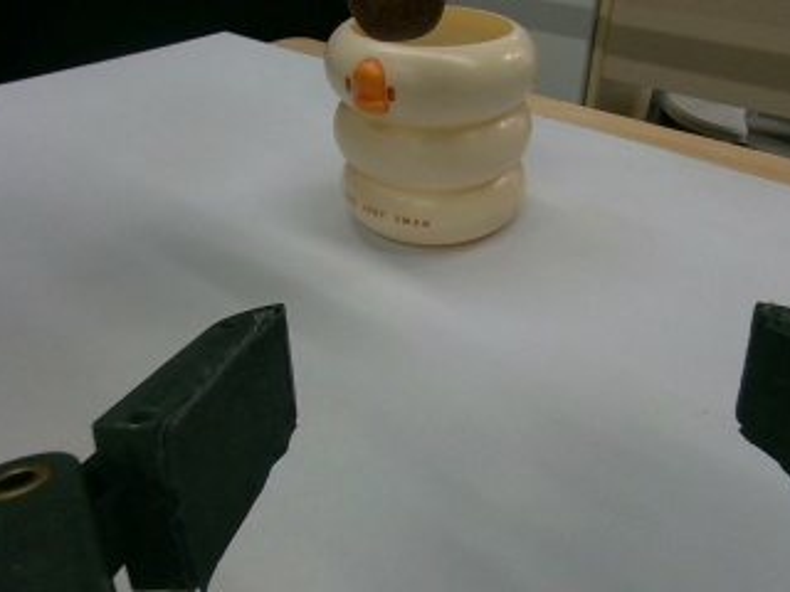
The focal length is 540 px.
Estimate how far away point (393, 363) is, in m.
0.22
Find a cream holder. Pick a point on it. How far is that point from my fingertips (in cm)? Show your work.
Where the fingertips would meet: pixel (513, 327), depth ≈ 11.2 cm
Cream holder: pixel (433, 119), depth ≈ 23.6 cm
Forward = object depth − fingertip depth = 23.6 − 11.2 = 12.4 cm
Right of the fingertips ≈ -2.5 cm
Down from the fingertips ≈ -8.4 cm
Distance = √(forward² + right² + down²) = √(12.4² + (-2.5)² + (-8.4)²) = 15.2 cm
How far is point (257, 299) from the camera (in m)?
0.25
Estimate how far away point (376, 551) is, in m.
0.16
